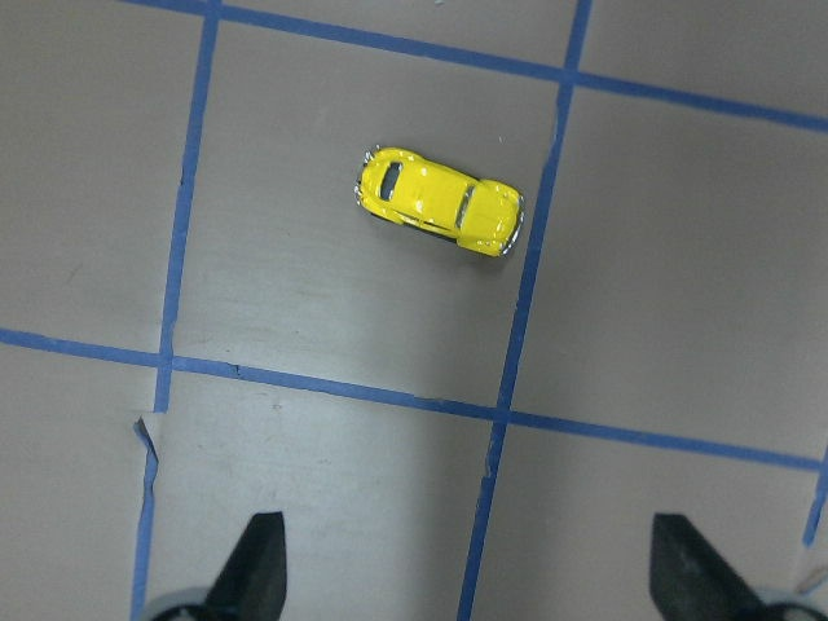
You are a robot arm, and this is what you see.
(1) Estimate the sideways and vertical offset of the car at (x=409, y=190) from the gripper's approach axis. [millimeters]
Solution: 21 millimeters left, 114 millimeters up
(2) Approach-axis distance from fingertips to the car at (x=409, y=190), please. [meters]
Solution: 0.290 meters
